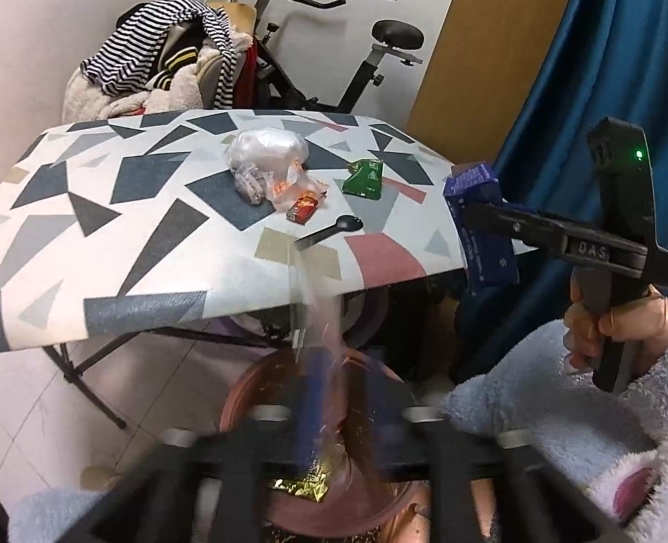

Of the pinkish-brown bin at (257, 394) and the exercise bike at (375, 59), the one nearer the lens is the pinkish-brown bin.
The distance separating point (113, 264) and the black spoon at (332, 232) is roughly 23.9 centimetres.
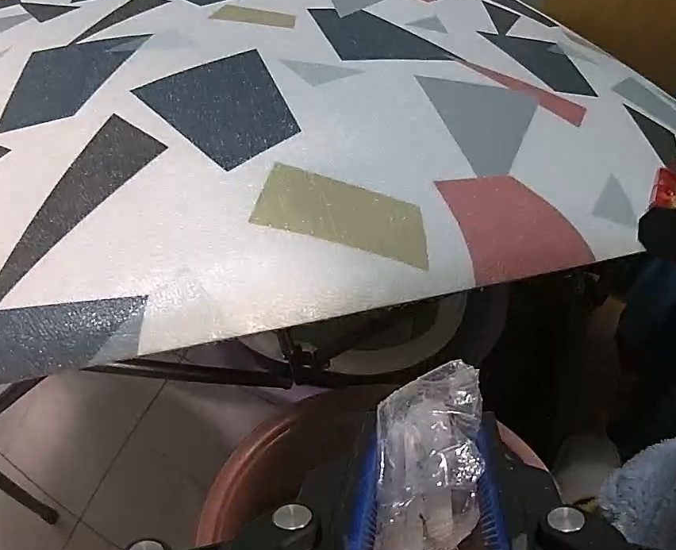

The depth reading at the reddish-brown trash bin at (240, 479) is 29.8 centimetres.
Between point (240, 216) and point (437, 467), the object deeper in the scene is point (240, 216).
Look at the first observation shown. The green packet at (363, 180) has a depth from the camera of 42.0 centimetres.
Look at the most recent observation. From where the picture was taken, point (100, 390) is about 68.0 centimetres away.
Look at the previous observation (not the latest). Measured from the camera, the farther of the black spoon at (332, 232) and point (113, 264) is the black spoon at (332, 232).
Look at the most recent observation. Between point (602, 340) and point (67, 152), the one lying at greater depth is point (602, 340).
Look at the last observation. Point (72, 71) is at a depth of 32.6 centimetres.
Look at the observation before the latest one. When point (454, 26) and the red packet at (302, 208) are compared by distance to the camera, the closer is the red packet at (302, 208).
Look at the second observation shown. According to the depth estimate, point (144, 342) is 18.9 centimetres from the camera.
